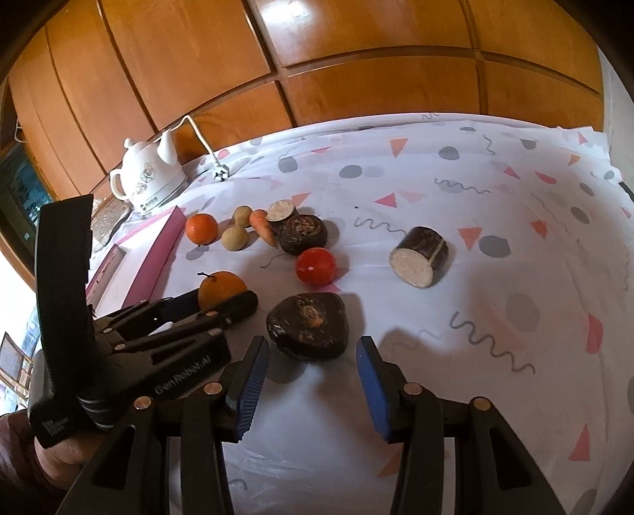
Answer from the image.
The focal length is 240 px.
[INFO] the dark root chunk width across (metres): 0.046
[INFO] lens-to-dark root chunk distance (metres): 0.133
